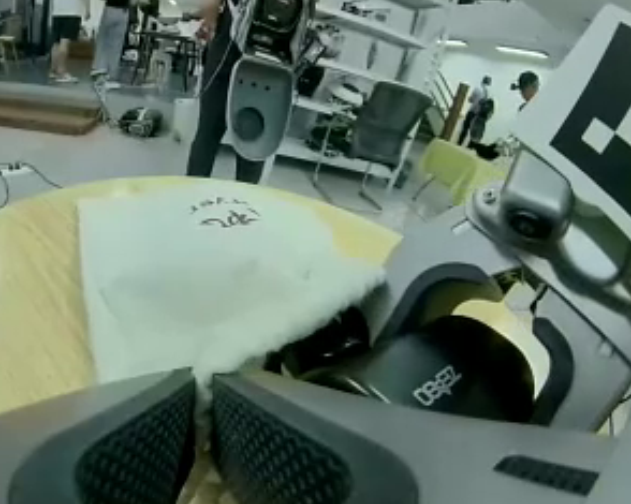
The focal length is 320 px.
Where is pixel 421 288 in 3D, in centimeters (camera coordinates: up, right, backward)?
(-1.9, 5.4, -17.4)

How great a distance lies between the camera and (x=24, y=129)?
190.1 centimetres

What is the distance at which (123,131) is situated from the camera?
8.305 ft

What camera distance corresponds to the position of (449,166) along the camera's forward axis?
3162 mm

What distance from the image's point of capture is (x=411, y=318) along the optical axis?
182mm

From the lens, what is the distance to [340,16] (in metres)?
2.412

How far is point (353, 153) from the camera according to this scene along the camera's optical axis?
2.552 metres

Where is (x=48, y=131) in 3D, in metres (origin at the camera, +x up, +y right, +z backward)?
(1.030, -2.210, -2.010)

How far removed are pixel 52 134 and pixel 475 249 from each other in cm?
305.8

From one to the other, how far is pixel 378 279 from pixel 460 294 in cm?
4.6

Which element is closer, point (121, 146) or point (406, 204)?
point (121, 146)

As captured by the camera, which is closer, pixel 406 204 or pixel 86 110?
pixel 86 110

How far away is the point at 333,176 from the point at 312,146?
0.384 m

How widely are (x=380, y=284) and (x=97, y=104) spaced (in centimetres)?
347.8

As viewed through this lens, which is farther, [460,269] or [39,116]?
[39,116]

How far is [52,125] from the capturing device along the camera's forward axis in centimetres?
200.1

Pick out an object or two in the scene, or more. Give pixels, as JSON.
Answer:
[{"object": "cream cloth bag", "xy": [196, 264]}]

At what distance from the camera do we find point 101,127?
8.057 feet
